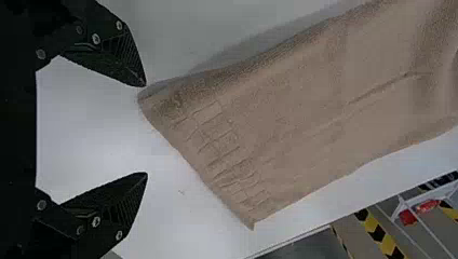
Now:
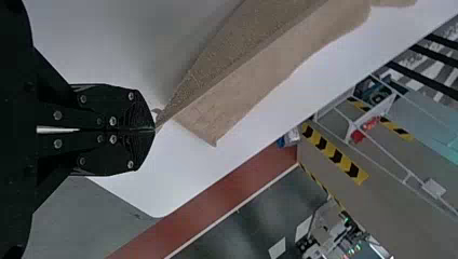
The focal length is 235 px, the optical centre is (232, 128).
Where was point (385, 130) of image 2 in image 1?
[443, 217]
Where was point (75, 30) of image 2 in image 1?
[132, 117]
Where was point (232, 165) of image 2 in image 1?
[263, 247]
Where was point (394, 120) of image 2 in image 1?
[456, 207]
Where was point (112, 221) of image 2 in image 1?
hidden
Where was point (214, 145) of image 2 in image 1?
[251, 227]
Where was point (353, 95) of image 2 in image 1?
hidden
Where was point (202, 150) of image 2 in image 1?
[234, 230]
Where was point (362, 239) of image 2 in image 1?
out of view
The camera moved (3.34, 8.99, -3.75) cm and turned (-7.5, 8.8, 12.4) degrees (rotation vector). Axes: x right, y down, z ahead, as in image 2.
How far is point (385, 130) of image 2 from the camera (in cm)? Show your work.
Match in image 1: (443, 217)
Lens distortion: small
Corrected for the turn = (443, 217) rotated by (7.5, -8.8, -12.4) degrees = (390, 139)
Shift in y = 139 - 130 = 9 px, too small to triangulate
Depth ≈ 227.7 cm
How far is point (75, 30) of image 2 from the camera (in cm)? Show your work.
Match in image 1: (132, 117)
Lens distortion: small
Corrected for the turn = (132, 117) rotated by (7.5, -8.8, -12.4) degrees = (82, 112)
Shift in y = 112 - 30 = 82 px
Pixels from centre = 112 - 128 = -16 px
Depth = (focal length × move down - pixels from centre × move ahead) / shift = (235 × 8.99 - (-16) × (-3.75)) / 82 = (2112.65 - 60) / 82 = 2052.65 / 82 = 25.0 cm
